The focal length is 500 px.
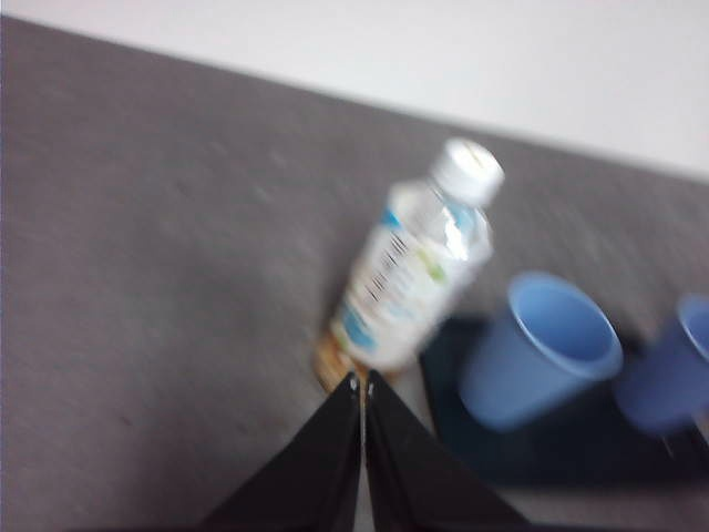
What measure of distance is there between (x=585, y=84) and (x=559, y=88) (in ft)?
0.12

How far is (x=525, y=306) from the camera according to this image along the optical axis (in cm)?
38.7

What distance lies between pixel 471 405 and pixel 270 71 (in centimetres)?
50.0

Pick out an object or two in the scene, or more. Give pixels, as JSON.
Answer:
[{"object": "clear bottle", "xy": [411, 272]}]

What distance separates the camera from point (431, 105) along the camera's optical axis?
732mm

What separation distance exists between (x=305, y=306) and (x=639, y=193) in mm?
632

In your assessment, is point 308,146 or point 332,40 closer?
point 308,146

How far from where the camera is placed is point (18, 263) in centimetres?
37.6

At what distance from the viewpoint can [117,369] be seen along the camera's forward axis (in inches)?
13.58

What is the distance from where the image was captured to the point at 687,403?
0.41 m

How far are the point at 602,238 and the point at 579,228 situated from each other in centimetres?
3.2

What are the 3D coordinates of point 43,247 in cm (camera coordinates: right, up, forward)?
(-24.7, 1.5, 39.1)

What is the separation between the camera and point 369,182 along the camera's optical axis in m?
0.59

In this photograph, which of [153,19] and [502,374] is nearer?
[502,374]

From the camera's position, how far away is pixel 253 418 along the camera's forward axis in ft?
1.15

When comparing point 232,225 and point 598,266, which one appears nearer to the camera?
point 232,225

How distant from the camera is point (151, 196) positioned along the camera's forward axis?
0.46 metres

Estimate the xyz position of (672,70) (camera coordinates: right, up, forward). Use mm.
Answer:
(450, 286, 732)
